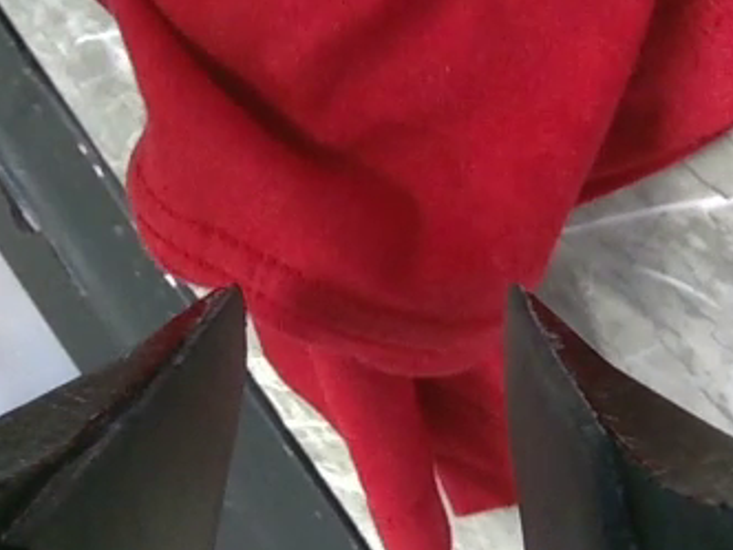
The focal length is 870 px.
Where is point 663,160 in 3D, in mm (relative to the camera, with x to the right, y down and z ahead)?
(61, -24, 176)

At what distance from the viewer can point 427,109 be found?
0.520 feet

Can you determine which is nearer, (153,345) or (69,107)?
(153,345)

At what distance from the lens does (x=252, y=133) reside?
6.49 inches

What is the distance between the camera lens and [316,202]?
0.531 feet

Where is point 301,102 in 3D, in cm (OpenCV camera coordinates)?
(-1.2, -3.3, 16.3)

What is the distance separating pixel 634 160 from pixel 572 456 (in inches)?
4.13

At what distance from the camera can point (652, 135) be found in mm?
173

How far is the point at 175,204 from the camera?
17.4cm

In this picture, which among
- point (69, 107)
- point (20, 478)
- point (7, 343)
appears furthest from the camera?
point (7, 343)

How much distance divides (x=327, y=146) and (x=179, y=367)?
6.7 cm

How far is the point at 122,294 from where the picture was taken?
365 millimetres

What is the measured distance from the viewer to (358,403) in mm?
203

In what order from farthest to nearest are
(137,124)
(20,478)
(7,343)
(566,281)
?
1. (7,343)
2. (137,124)
3. (566,281)
4. (20,478)

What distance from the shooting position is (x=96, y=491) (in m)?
0.083

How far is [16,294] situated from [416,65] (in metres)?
0.343

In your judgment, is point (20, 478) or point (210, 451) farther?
point (210, 451)

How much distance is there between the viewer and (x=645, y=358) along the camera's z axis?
20.5cm

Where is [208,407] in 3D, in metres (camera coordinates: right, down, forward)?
(-0.022, 0.019, 0.126)

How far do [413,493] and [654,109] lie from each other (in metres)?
0.109
